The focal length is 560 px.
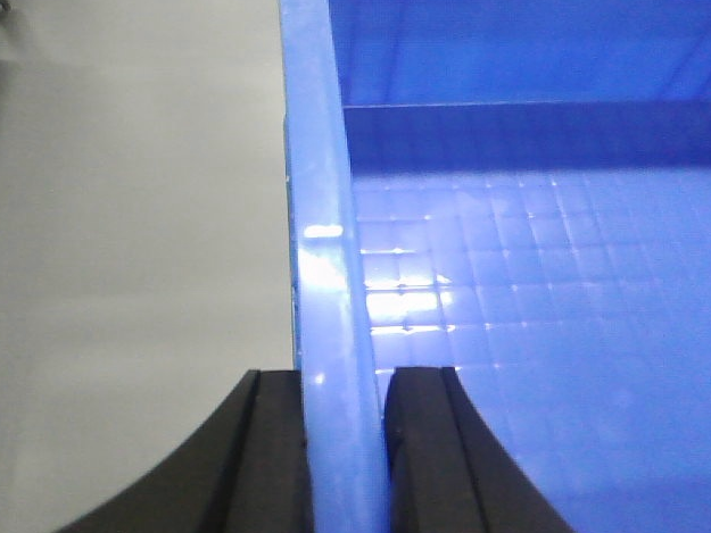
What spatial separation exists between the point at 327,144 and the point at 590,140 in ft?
0.892

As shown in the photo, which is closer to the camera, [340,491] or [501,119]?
[340,491]

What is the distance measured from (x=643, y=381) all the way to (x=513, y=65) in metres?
0.197

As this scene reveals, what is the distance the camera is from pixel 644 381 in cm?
28.6

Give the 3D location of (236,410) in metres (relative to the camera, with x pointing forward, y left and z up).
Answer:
(0.094, 0.020, -0.024)

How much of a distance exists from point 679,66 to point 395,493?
38.5cm

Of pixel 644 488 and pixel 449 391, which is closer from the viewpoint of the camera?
pixel 449 391

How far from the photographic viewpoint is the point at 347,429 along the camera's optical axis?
0.099m

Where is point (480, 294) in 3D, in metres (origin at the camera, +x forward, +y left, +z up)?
(0.303, -0.067, -0.015)

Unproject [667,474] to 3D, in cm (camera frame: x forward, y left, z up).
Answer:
(28.5, -15.4, -10.3)

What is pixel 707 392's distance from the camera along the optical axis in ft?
0.992

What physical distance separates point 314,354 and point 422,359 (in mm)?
197

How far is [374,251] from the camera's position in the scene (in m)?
0.305

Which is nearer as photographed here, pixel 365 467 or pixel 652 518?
pixel 365 467

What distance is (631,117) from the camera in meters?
0.350

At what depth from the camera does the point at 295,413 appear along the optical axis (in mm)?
97

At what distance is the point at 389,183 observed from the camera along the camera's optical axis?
33.5 cm

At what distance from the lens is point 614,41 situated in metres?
0.348

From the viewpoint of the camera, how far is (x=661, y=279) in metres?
0.327

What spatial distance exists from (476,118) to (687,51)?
153mm

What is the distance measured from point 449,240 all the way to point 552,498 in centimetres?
13.9
